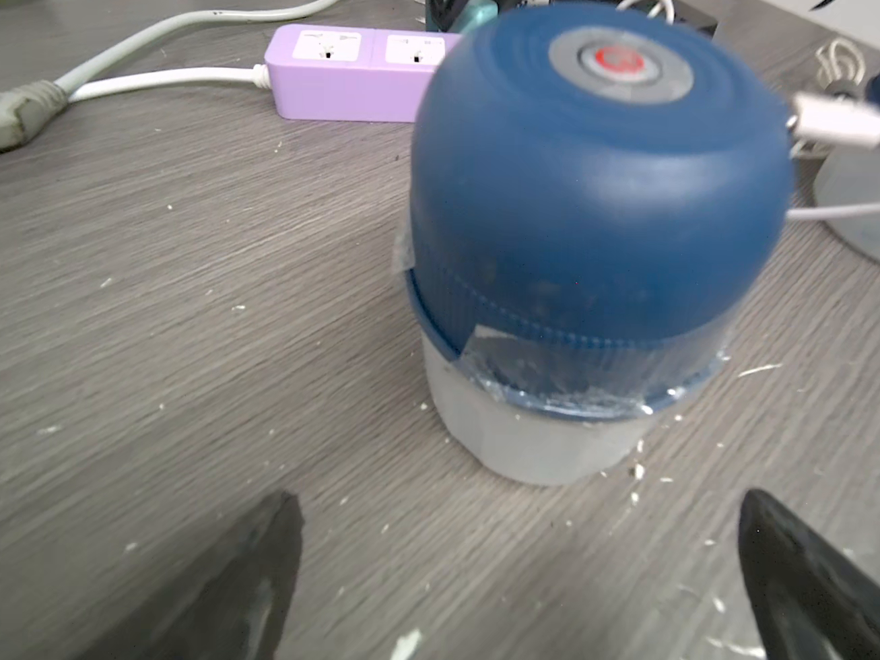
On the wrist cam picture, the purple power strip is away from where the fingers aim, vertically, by 2.5 inches up.
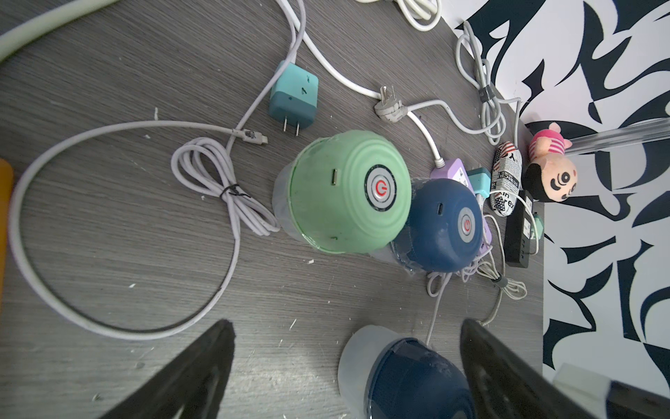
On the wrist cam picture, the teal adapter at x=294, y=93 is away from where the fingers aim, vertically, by 2.9 inches up.
